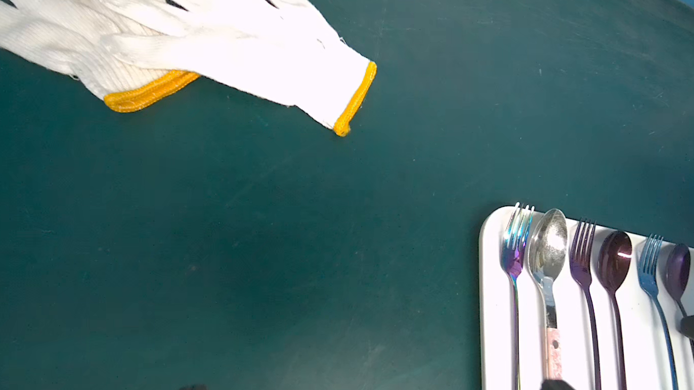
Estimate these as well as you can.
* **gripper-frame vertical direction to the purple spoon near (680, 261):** down
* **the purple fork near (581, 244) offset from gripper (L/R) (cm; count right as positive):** +19.0
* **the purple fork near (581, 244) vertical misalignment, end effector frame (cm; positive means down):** +10.2
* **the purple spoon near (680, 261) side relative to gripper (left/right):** right
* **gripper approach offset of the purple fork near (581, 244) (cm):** 19.5
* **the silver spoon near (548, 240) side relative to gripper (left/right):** right
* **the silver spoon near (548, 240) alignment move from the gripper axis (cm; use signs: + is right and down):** (+14.4, +8.1)
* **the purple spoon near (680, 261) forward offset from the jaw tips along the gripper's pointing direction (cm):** 21.7
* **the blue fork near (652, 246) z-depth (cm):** 34.8
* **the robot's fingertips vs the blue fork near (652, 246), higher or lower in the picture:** lower
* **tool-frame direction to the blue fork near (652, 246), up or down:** down
